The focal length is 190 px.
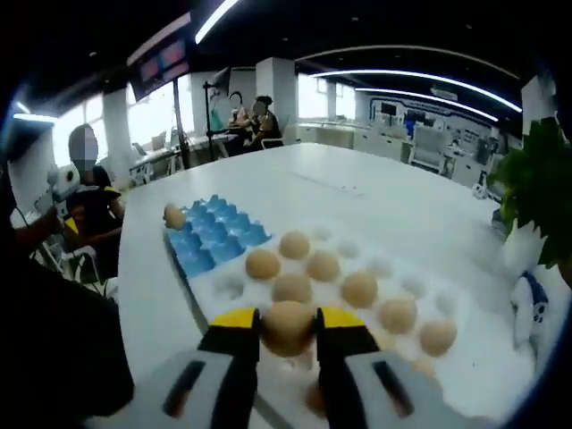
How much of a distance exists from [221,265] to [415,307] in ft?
0.75

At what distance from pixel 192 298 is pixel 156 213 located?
0.35 m

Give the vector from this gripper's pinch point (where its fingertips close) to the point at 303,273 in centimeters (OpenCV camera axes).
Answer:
(0.6, 0.5, 8.3)

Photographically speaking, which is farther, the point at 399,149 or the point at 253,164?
the point at 399,149

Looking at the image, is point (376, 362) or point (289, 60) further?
point (289, 60)

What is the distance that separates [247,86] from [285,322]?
553.5 centimetres

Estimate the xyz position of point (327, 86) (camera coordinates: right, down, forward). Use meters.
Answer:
(1.393, -4.853, 5.391)

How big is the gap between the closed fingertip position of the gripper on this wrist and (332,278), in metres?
0.08

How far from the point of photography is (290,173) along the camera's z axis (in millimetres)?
652

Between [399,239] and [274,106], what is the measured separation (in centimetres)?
445.2

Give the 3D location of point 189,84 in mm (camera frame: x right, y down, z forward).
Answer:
(-2432, -3329, 3184)

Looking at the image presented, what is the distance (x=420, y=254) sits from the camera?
0.905 ft

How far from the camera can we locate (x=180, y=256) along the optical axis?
0.24 m

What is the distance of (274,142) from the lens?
2274mm

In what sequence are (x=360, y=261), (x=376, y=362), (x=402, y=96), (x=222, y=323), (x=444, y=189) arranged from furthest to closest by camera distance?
1. (x=402, y=96)
2. (x=444, y=189)
3. (x=360, y=261)
4. (x=222, y=323)
5. (x=376, y=362)

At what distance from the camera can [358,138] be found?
249.2 cm

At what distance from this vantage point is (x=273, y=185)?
56.3cm

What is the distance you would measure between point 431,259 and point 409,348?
21.0 centimetres

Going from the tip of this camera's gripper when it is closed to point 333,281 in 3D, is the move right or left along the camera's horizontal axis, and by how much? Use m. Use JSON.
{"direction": "right", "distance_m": 0.039}

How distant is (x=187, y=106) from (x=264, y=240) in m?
4.87

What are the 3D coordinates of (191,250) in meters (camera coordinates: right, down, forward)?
(-0.154, 0.047, 0.267)

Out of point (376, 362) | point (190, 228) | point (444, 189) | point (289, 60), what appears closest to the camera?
point (376, 362)

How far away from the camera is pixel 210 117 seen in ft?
5.61

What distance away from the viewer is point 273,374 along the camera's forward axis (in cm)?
11.6

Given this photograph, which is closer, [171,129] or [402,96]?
[171,129]

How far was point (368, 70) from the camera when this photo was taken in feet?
11.64

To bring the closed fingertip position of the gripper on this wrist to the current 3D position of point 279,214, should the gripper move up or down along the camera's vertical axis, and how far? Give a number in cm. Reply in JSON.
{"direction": "up", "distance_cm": 7.0}
